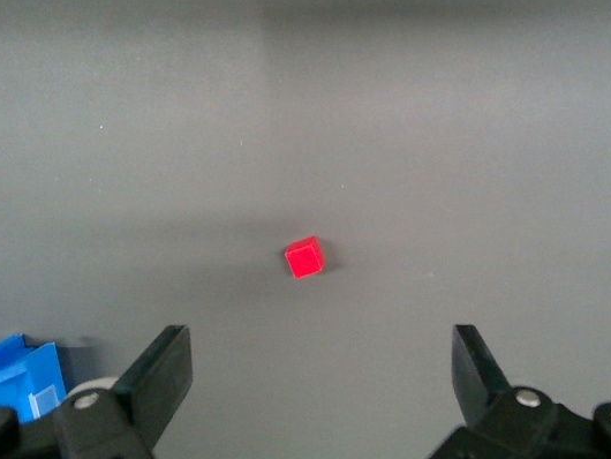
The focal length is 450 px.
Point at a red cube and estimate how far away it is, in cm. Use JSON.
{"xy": [304, 257], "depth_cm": 55.0}
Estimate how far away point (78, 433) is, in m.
0.10
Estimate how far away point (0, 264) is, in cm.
59.5
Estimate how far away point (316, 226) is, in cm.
57.3
